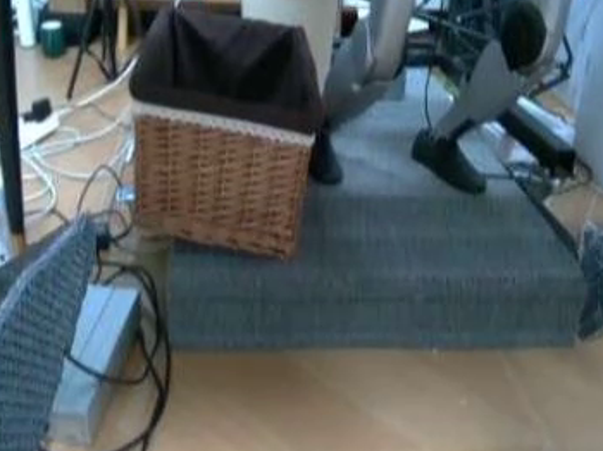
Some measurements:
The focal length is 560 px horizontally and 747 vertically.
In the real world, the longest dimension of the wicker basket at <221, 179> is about 0.286 m.
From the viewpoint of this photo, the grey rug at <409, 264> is 1.015 m away.
